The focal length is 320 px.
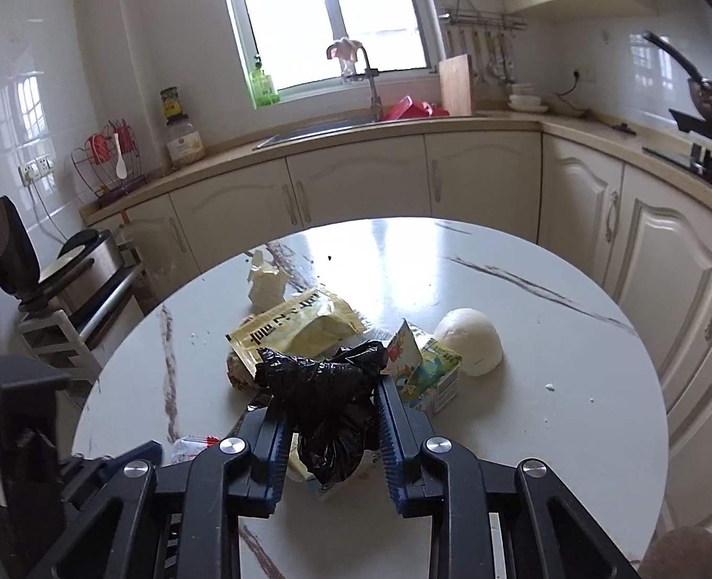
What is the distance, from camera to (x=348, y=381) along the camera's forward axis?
10.8cm

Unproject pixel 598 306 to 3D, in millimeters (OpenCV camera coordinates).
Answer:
(265, 14, 276)

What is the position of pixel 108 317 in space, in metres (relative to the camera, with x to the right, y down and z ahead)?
(-0.781, 0.081, 0.798)

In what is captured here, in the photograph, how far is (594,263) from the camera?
2.670 feet

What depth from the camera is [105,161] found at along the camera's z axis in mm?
973

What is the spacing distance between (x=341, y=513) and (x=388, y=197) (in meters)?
1.014

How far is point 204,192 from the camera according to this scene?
1.003 meters

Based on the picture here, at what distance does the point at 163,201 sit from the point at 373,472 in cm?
117.3

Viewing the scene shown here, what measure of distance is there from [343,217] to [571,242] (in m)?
0.815

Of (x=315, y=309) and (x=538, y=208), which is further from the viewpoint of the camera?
(x=538, y=208)

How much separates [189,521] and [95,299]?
1.026 metres

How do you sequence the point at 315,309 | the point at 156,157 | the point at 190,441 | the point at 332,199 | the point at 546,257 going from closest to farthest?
the point at 190,441
the point at 315,309
the point at 546,257
the point at 332,199
the point at 156,157

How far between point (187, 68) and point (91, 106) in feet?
1.746

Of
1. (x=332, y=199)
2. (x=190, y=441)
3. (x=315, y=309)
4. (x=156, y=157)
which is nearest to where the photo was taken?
(x=190, y=441)

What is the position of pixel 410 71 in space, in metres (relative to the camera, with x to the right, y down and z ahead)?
(0.304, -1.122, 1.368)

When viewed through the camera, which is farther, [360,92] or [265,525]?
[360,92]

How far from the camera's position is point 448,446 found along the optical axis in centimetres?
7.7

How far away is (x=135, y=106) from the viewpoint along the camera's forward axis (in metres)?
1.106

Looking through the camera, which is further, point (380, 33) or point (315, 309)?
point (380, 33)

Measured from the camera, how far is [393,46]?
1367 mm

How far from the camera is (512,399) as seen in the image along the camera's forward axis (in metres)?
0.215

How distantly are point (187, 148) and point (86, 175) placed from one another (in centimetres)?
52.1

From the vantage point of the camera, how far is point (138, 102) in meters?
1.099
